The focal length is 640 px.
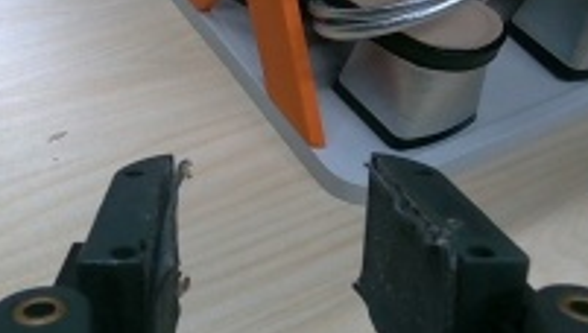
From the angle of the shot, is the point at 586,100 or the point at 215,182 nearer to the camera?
the point at 215,182

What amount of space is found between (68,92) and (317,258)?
0.473ft

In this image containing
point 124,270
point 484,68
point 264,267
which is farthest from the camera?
point 484,68

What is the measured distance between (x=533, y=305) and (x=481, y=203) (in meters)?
0.218

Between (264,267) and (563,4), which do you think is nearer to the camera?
(264,267)

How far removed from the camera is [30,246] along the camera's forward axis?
0.236 metres

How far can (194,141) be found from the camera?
0.286 meters

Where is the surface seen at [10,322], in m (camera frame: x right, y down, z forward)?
(-0.030, 0.017, 0.064)

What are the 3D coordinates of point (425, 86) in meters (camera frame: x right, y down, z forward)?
(0.052, -0.033, 0.264)

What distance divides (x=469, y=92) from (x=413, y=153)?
0.034 metres

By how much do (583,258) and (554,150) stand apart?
0.195 feet

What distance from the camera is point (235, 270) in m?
0.244

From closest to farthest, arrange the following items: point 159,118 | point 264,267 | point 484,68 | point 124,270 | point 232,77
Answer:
1. point 124,270
2. point 264,267
3. point 484,68
4. point 159,118
5. point 232,77

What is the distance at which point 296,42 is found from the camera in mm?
260

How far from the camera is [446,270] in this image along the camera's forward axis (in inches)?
3.09

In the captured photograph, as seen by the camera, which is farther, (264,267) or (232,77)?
(232,77)

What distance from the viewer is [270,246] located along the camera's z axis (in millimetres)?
255

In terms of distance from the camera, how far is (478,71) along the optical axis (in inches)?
10.56

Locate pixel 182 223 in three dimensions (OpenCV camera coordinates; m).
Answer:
(-0.046, 0.023, 0.255)

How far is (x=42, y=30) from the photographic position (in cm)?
32.3

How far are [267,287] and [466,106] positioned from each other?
4.62 inches

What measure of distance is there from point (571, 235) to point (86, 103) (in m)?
0.222

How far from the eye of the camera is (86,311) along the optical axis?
67 mm
